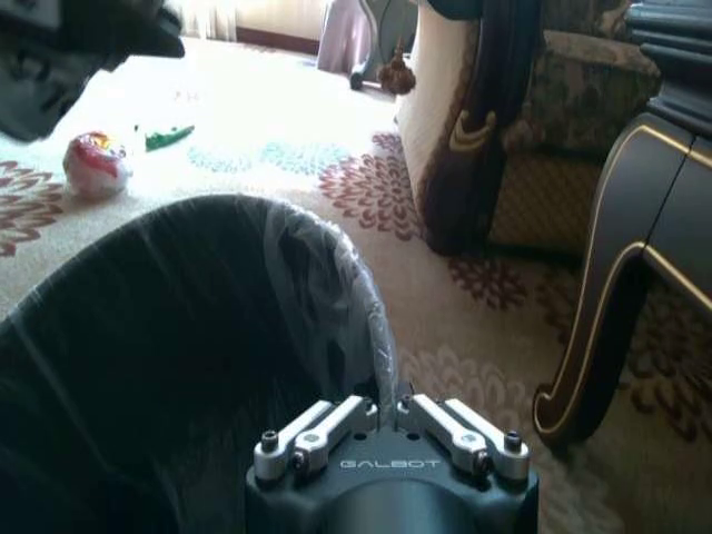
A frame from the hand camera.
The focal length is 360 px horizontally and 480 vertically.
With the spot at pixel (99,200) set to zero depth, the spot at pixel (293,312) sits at -75.8 centimeters.
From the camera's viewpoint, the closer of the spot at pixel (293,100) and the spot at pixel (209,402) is the spot at pixel (209,402).
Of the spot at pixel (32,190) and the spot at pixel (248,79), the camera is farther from the spot at pixel (248,79).
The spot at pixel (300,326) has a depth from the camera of 23.0 centimeters.
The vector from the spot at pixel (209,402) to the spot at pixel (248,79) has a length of 222.1 centimeters.
